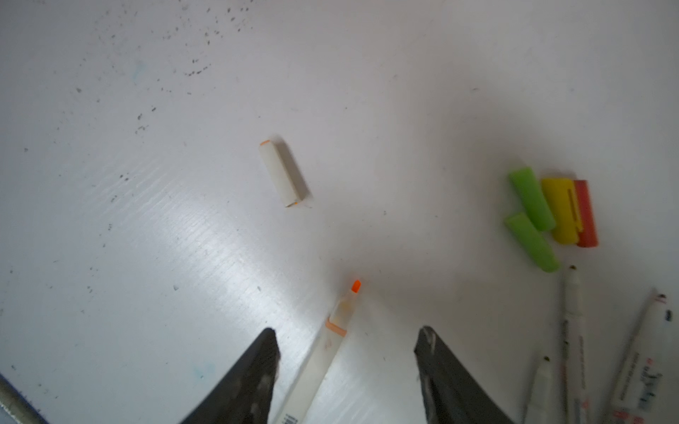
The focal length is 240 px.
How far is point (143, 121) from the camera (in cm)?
14.4
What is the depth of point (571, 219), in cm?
15.1
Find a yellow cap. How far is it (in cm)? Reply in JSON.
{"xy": [559, 211], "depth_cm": 15.2}
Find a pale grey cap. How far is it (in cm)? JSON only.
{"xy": [283, 174], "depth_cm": 14.5}
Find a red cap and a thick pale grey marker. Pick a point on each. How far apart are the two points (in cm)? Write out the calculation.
Red cap: at (586, 213), depth ~ 15.2 cm
Thick pale grey marker: at (323, 363), depth ~ 14.7 cm
Gap across the image ~ 18.9 cm
Depth gap = 15.2 - 14.7 = 0.5 cm
Straight-line distance = sqrt(gap across the image**2 + depth gap**2) = sqrt(18.9**2 + 0.5**2) = 18.9 cm
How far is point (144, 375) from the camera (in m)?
0.14
